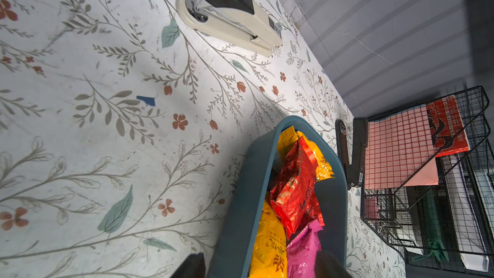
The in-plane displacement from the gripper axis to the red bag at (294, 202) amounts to 0.039 meters to the right and 0.042 meters down.
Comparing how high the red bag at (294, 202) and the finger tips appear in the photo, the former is higher.
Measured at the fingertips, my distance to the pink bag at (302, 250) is 0.125 meters.
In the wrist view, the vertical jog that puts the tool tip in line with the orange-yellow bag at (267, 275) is 0.062 meters down.
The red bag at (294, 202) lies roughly 0.108 meters from the fingertips.
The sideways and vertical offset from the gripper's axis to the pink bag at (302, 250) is 0.048 meters to the right and 0.088 meters down.
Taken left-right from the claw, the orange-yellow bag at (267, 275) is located 0.009 meters to the right.
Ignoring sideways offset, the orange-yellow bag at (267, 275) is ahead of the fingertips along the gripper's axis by 0.033 meters.
